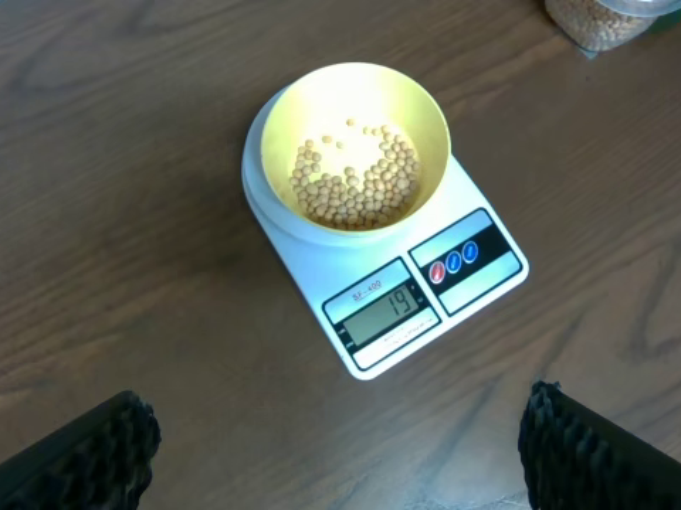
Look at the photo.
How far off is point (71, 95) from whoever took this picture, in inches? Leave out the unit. 15.7
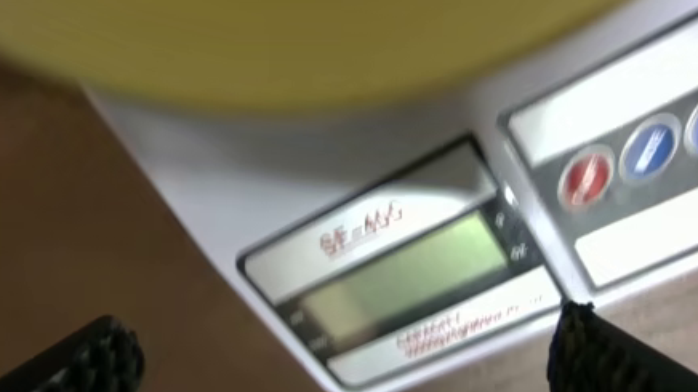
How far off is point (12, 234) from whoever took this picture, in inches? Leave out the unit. 6.5
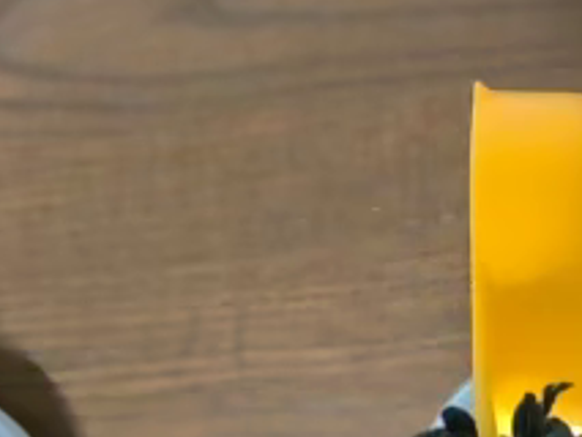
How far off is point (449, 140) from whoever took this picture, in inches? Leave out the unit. 14.1
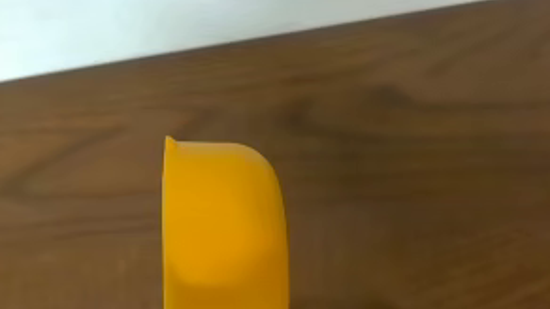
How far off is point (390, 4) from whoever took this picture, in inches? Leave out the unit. 21.2
